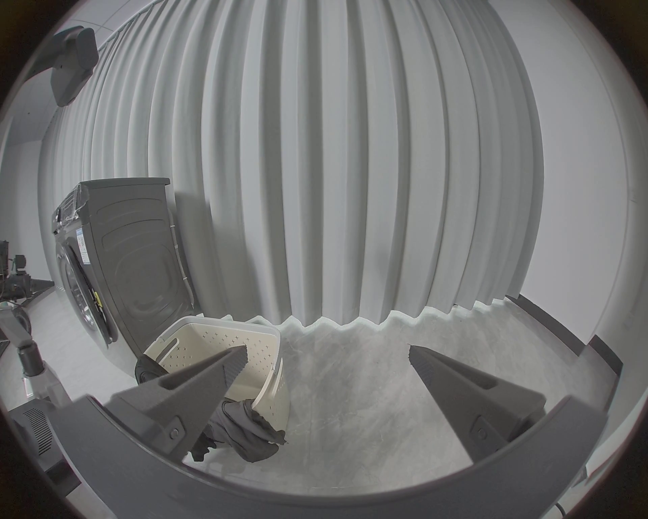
<question>Guess how far the spot at pixel <315, 172> is from the lens. Reply in plain English.</question>
<answer>The spot at pixel <315, 172> sits about 71.3 cm away.</answer>
<question>Depth check: which is nearer the camera, the spot at pixel <237, 334> or the spot at pixel <485, 257>? Reply in plain English.</question>
<answer>The closer one is the spot at pixel <237, 334>.</answer>
<question>Is the spot at pixel <323, 289> farther from the camera than the spot at pixel <318, 218>, or is it the other way around? Reply in plain English.</question>
<answer>The spot at pixel <323, 289> is farther.</answer>
<question>Give the depth of the spot at pixel <441, 344> relative to the camera. Reply in plain English.</question>
<answer>About 75.0 cm.</answer>
<question>Need depth of the spot at pixel <287, 266> from the camera. Reply in plain English.</question>
<answer>88.3 cm, roughly.</answer>
<question>Between the spot at pixel <323, 289> and the spot at pixel <441, 344>, what's the distance? Reply in plain English.</question>
<answer>Roughly 69.5 cm in a straight line.</answer>
